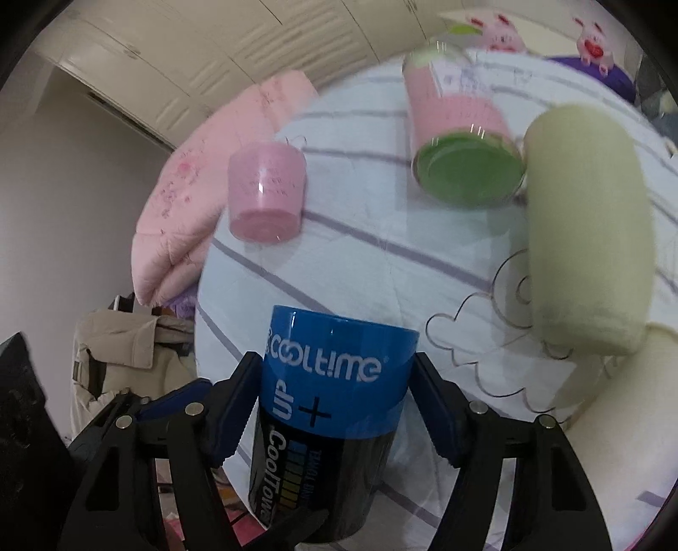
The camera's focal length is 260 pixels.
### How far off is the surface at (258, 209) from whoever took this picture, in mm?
Estimated at 173 millimetres.

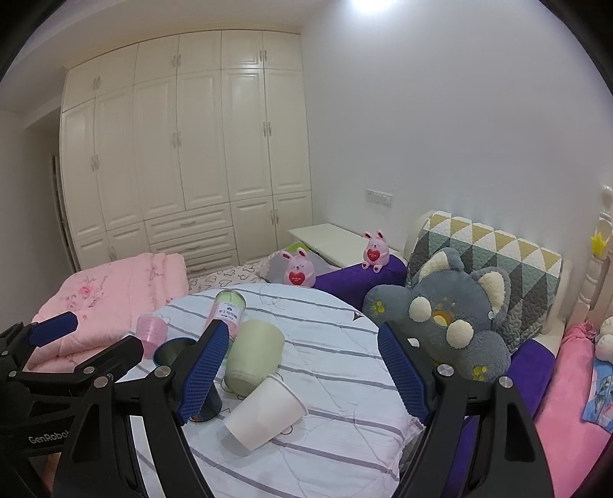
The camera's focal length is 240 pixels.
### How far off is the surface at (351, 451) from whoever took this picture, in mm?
Estimated at 212 millimetres.

